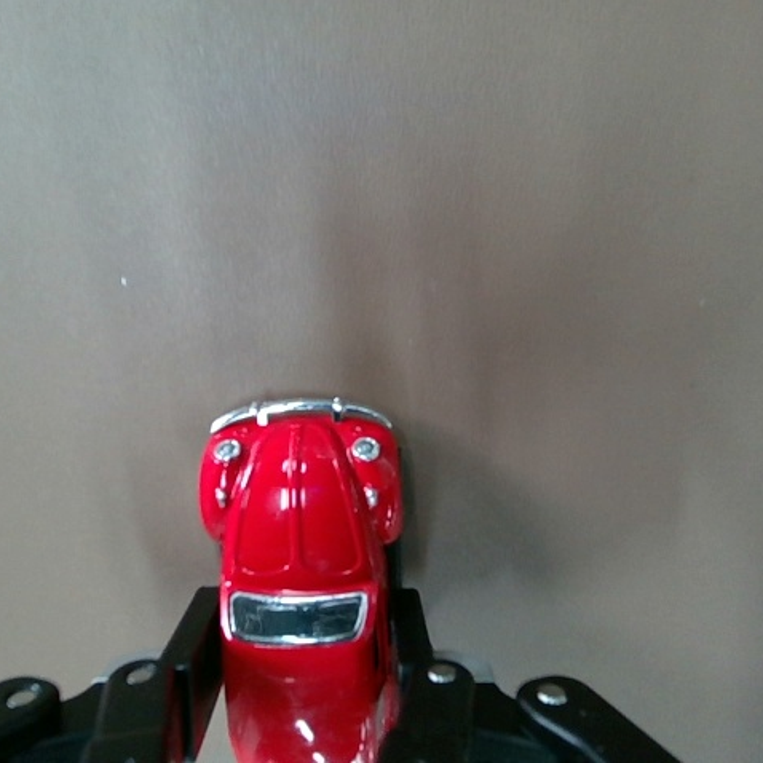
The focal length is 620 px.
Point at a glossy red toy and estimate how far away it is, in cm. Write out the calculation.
Pixel: (299, 484)
Edge pixels: (221, 581), (387, 581)
Span in pixels = 387 - 221 = 166 px
True span ~ 3.4 cm
Distance = focal length * true span / span in pixels = 620 * 3.4 / 166 = 12.7 cm
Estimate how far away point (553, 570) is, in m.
0.166
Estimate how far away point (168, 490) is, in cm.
16.1
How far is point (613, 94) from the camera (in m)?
0.131
